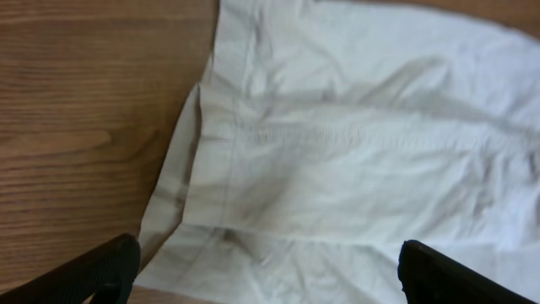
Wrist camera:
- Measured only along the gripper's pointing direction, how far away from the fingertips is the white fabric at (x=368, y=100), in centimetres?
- Roughly 18.1 centimetres ahead of the tips.
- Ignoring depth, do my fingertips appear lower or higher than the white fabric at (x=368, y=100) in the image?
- In the image, the fingertips appear lower than the white fabric at (x=368, y=100).
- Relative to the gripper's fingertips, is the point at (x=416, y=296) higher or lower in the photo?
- The point at (x=416, y=296) is lower in the photo.
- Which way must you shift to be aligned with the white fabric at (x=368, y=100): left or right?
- The white fabric at (x=368, y=100)? right.
